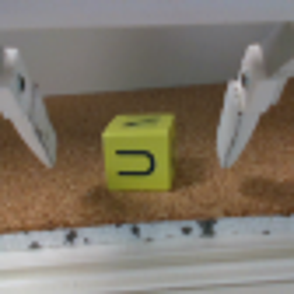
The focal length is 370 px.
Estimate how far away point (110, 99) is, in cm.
40.9
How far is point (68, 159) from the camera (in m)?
0.251
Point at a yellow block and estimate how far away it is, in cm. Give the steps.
Position in the image: (138, 152)
Opposite edges: (106, 152), (173, 152)
Span in pixels = 173 - 106 = 67 px
Physical span ≈ 3.5 cm
Distance = focal length * physical span / span in pixels = 370 * 3.5 / 67 = 19.3 cm
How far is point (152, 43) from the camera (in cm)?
45.2
